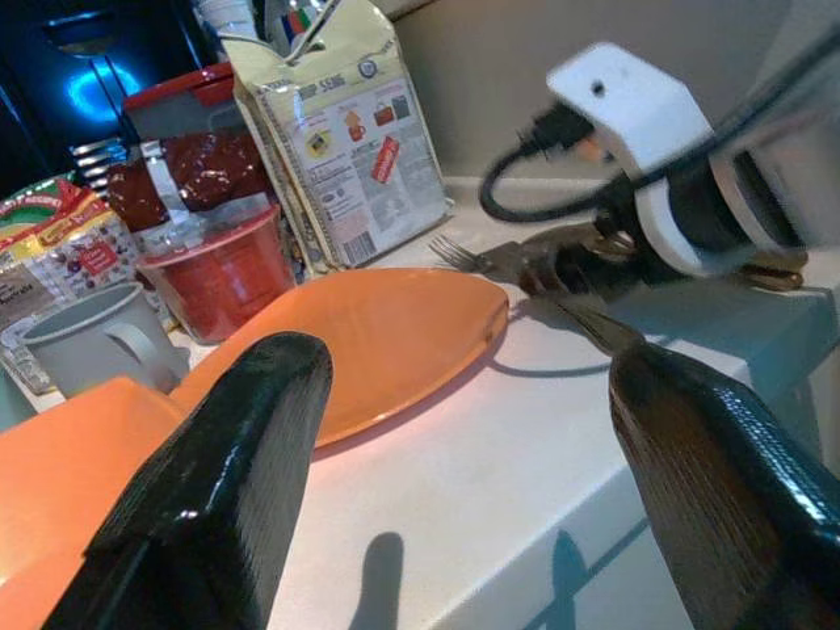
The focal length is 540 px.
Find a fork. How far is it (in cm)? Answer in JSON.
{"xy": [610, 335], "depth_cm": 27.3}
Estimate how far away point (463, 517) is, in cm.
20.1
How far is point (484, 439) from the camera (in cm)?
23.6
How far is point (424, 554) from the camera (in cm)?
19.1
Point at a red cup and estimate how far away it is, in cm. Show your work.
Pixel: (219, 282)
Opposite edges: (169, 305), (284, 260)
Apparent span = √((284 − 169)² + (305 − 260)²) = 123 px
Physical span ≈ 9.9 cm
Distance = focal length × physical span / apparent span = 540 × 9.9 / 123 = 43.5 cm
